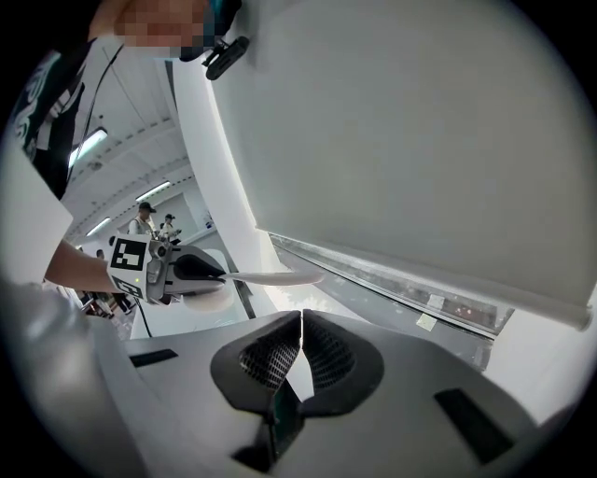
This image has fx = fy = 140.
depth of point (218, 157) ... 52.3 centimetres
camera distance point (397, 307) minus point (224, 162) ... -21.7 centimetres
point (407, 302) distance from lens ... 32.0 centimetres
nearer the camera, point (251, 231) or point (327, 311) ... point (327, 311)
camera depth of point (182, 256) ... 21.0 centimetres
